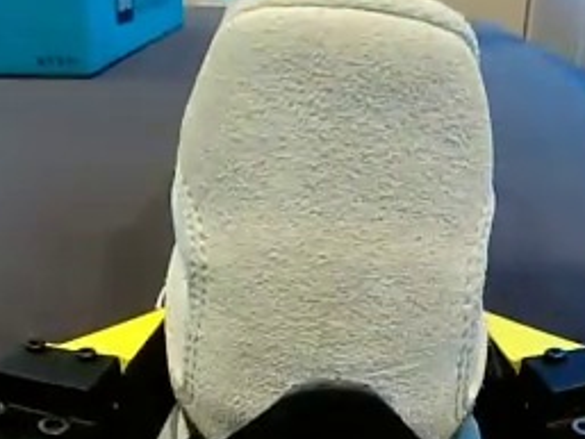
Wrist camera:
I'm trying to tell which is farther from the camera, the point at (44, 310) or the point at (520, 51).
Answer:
point at (520, 51)
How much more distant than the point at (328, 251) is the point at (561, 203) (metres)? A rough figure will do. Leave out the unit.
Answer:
0.18
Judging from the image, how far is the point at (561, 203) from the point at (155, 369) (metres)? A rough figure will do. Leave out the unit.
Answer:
0.25
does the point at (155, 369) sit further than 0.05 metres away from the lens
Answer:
Yes
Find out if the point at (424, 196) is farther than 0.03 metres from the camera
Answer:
Yes
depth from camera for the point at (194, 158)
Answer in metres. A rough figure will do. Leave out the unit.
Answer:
0.09
